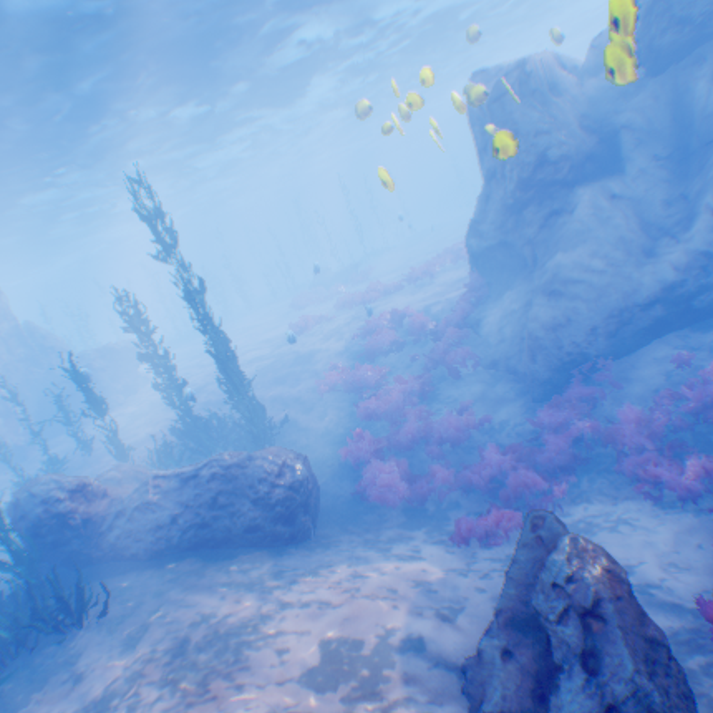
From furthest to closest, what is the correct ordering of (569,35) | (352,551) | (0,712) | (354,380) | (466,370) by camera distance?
(569,35) > (354,380) > (466,370) > (352,551) > (0,712)

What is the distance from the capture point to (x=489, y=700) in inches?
207

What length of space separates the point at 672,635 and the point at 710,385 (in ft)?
18.8

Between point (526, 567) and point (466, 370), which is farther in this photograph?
point (466, 370)

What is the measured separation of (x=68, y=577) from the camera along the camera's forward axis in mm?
10535

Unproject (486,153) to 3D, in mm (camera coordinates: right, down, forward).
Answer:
(3814, -5981, 16008)

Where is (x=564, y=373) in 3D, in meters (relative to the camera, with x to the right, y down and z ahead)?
(5.11, 0.45, 13.30)

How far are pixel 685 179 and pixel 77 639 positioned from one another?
53.4 ft

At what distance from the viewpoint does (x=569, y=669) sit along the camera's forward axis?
4667 mm

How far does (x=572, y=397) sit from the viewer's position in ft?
41.8

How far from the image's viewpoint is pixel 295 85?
106 feet

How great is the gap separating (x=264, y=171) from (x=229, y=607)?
58.3 meters

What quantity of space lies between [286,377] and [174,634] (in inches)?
559

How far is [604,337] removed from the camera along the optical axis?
42.2 feet

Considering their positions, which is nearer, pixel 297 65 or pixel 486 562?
pixel 486 562

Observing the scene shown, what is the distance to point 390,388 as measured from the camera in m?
16.7

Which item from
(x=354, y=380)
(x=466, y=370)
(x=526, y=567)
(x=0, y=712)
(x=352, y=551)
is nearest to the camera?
(x=526, y=567)

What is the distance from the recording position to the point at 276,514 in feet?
34.4

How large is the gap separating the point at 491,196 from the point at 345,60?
20.2m

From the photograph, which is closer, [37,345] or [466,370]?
[466,370]

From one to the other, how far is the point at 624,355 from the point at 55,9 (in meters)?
17.9

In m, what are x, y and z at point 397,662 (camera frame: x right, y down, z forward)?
(0.48, 3.68, 6.29)

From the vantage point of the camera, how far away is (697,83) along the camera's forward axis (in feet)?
43.3
